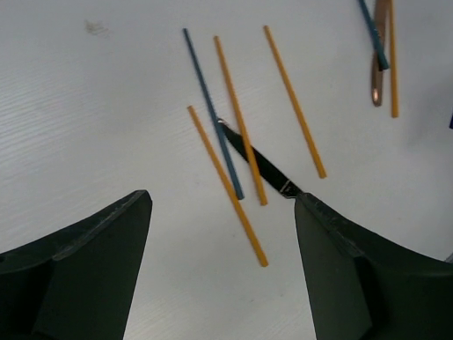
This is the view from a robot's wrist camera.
- Is a right pan the correct fix for the copper knife at (382, 11) being off-centre?
= yes
- Reading the image line by line, starting at the top like a page of text, which of the black knife at (259, 157) or the teal stick at (363, 4) comes later?
= the black knife
- From the camera's view, is it untrue that the copper knife at (382, 11) is not to the left of the black knife at (259, 157)?
= no
- If every pixel's y is replaced by the image height minus y, which side of the blue stick at (210, 111) does the teal stick at (363, 4) land on, left or right?
= right
- To shift the view from the teal stick at (363, 4) toward the black knife at (259, 157), should the camera pan right or left?
= left
- Sorting by position in the frame with the highest in the image listed first, which of the copper knife at (382, 11) or the blue stick at (210, 111) comes first?
= the copper knife
